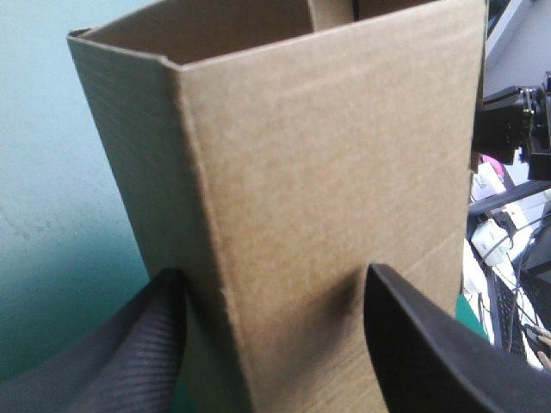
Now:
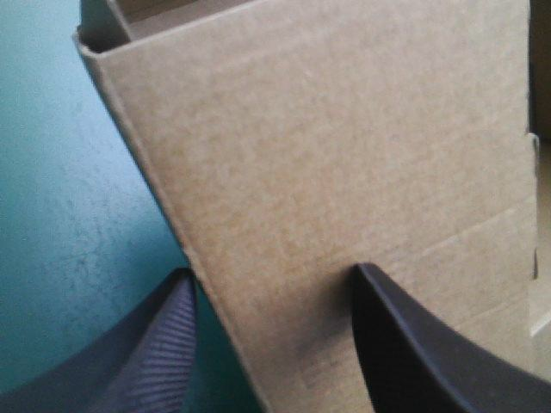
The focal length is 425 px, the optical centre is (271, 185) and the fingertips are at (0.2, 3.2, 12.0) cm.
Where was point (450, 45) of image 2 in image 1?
[438, 91]
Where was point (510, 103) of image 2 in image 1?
[463, 143]
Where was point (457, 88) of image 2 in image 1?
[437, 127]
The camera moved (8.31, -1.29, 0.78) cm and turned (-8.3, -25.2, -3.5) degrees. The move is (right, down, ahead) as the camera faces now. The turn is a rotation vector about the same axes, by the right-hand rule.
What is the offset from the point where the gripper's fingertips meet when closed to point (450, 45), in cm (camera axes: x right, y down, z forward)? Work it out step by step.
In image 1: (438, 91)
Lens distortion: small
Corrected for the turn = (438, 91) rotated by (8.3, 25.2, 3.5) degrees = (753, -4)
Shift in x = 753 - 450 = 303 px
Pixels from centre = 753 - 271 = 482 px
Depth = (focal length · move right - pixels from centre · move ahead) / shift = (425 · 8.31 - 482 · 0.78) / 303 = (3531.75 - 375.96) / 303 = 3155.79 / 303 = 10.4 cm
Right of the camera = (x - centre x) · depth / focal length = (450 - 271) · 10.4 / 425 = 4.4 cm
Down from the camera = (y - centre y) · depth / focal length = (45 - 185) · 10.4 / 425 = -3.4 cm
From the fingertips = (right, down, depth) - fingertips = (4.4, -3.4, 10.4) - (0.2, 3.2, 12.0) = (4.2, -6.6, -1.6) cm
Between the fingers? no
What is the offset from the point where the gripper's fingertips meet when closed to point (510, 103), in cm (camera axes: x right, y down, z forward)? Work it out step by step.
In image 1: (463, 143)
Lens distortion: small
Corrected for the turn = (463, 143) rotated by (8.3, 25.2, 3.5) degrees = (788, 72)
Shift in x = 788 - 510 = 278 px
Pixels from centre = 788 - 271 = 517 px
Depth = (focal length · move right - pixels from centre · move ahead) / shift = (425 · 8.31 - 517 · 0.78) / 278 = (3531.75 - 403.26) / 278 = 3128.49 / 278 = 11.3 cm
Right of the camera = (x - centre x) · depth / focal length = (510 - 271) · 11.3 / 425 = 6.4 cm
Down from the camera = (y - centre y) · depth / focal length = (103 - 185) · 11.3 / 425 = -2.2 cm
From the fingertips = (right, down, depth) - fingertips = (6.4, -2.2, 11.3) - (0.2, 3.2, 12.0) = (6.2, -5.4, -0.7) cm
Between the fingers? no
